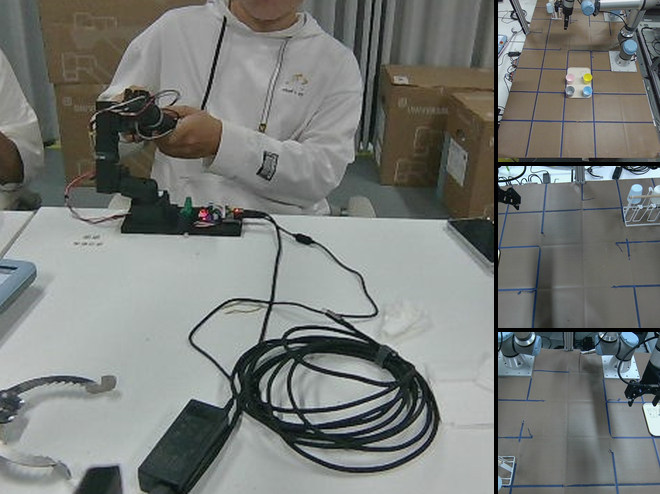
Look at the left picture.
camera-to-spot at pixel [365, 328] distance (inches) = 31
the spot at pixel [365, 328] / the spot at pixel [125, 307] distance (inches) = 12
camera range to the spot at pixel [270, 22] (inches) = 44
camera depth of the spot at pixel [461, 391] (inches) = 27
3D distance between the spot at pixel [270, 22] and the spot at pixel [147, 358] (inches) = 26
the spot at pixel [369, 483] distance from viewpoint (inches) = 21
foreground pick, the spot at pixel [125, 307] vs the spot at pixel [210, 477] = spot at pixel [210, 477]
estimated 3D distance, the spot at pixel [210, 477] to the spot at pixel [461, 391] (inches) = 11
